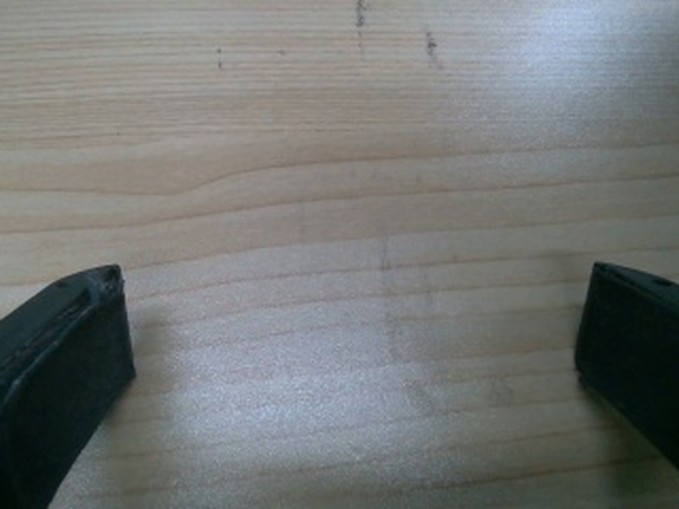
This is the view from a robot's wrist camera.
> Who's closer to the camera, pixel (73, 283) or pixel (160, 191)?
Pixel (73, 283).
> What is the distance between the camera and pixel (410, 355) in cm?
~11.1 centimeters.
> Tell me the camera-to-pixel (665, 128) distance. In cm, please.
~14.7 centimeters.
